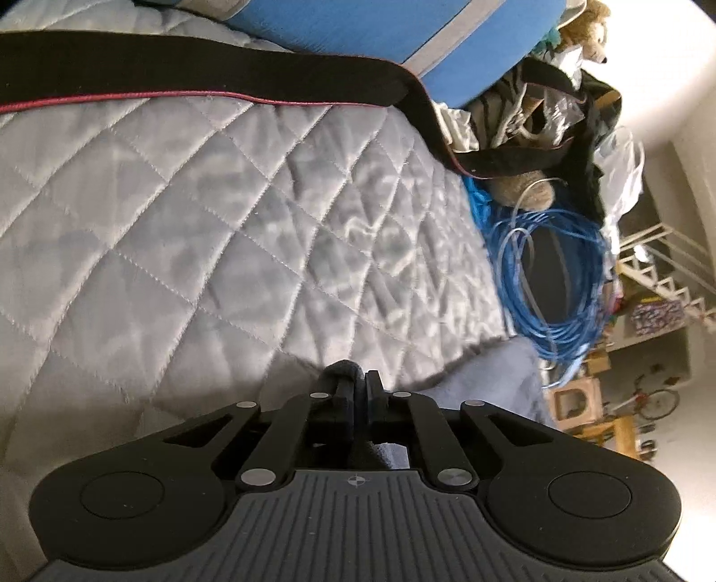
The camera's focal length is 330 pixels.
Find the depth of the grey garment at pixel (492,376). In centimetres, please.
about 26.4 centimetres
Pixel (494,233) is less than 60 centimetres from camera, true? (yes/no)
yes
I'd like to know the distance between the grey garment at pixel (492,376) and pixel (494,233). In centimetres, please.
about 28.5 centimetres
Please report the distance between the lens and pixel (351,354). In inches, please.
about 7.3 inches
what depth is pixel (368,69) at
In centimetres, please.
about 22.6 centimetres
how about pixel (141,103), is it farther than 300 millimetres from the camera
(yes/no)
no
